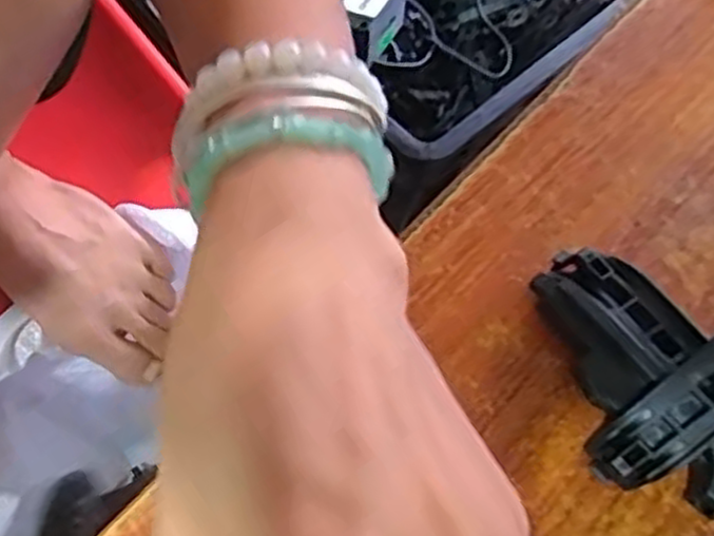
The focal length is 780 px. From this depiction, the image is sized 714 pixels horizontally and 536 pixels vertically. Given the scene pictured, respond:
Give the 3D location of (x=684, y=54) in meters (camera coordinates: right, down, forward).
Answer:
(0.112, -0.074, 0.299)

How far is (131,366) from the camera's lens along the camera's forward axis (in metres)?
0.435

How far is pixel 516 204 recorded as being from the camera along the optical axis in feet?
0.879

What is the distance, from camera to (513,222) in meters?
0.264

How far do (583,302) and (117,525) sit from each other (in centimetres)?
14.5

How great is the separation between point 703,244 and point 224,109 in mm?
158

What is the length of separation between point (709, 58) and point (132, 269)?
29.6 cm

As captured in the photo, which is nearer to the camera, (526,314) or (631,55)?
(526,314)

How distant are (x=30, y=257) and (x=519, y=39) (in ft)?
1.612

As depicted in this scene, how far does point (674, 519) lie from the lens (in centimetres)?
23.0

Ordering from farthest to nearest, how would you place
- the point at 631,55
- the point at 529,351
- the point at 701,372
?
the point at 631,55
the point at 529,351
the point at 701,372

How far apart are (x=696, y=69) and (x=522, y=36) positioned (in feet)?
1.496

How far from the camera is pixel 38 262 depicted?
0.405 metres

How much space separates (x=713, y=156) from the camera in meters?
0.284

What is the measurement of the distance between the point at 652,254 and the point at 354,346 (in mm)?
146

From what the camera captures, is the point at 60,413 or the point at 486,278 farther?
the point at 60,413

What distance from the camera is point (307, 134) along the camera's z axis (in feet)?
0.626

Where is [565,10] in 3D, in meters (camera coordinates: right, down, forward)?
(0.182, -0.232, 0.754)

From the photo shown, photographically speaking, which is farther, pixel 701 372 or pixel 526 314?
pixel 526 314

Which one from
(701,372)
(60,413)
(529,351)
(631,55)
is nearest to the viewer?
(701,372)

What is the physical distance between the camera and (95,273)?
1.395 feet

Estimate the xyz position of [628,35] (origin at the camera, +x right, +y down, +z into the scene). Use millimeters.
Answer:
(94, -82, 301)

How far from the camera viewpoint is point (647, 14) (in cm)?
30.7
